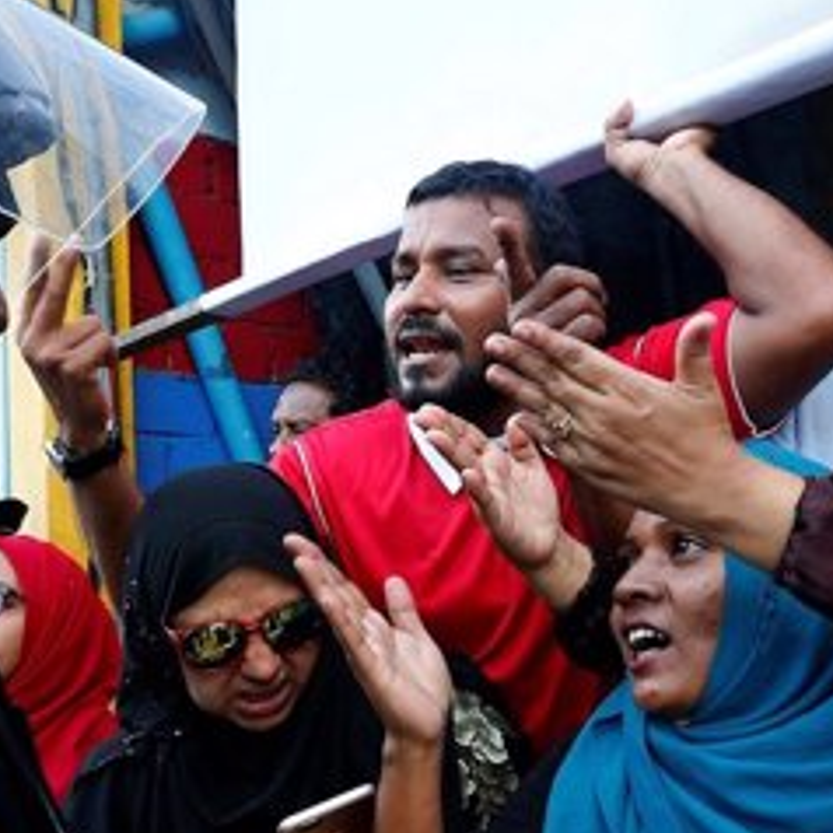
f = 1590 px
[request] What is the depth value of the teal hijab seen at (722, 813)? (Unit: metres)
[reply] 1.09 m
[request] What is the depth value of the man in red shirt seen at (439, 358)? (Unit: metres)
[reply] 1.60 m
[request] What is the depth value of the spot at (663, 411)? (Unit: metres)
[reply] 1.00 m
